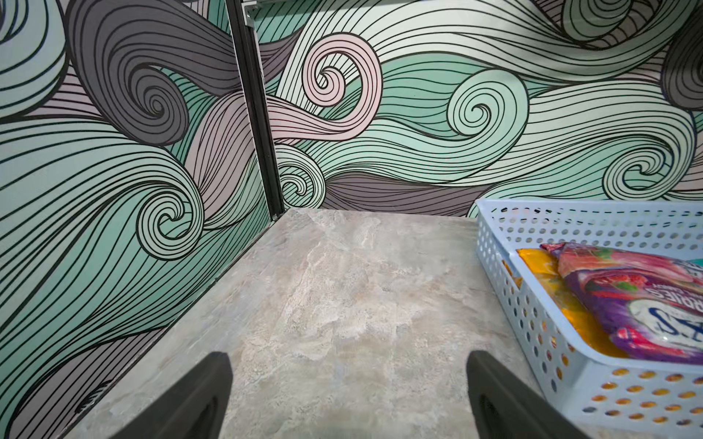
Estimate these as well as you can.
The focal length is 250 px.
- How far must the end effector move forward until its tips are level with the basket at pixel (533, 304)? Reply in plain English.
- To be level with the basket at pixel (533, 304), the gripper must still advance 10.9 centimetres.
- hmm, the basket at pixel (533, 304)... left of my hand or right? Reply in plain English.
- Measured against the claw, the basket at pixel (533, 304) lies right.
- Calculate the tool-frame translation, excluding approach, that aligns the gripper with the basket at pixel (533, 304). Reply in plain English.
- The alignment correction needed for the basket at pixel (533, 304) in gripper coordinates is 17.3 centimetres to the right and 7.8 centimetres down.
